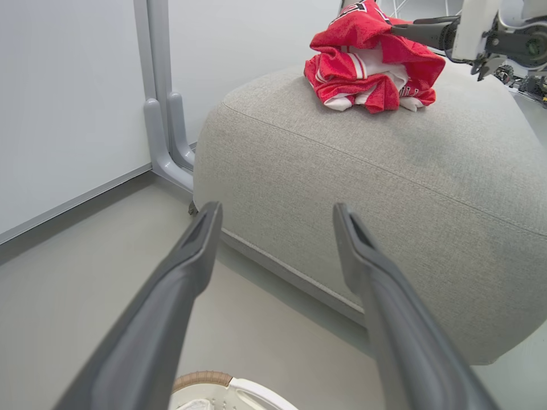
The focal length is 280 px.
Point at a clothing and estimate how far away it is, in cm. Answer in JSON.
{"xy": [366, 63], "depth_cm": 37.9}
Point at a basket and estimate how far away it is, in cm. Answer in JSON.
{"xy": [223, 392], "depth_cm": 29.7}
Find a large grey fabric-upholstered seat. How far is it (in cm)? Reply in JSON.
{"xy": [388, 187], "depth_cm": 33.7}
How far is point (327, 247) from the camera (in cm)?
39.2
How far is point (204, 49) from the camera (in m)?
0.690
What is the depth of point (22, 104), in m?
0.416
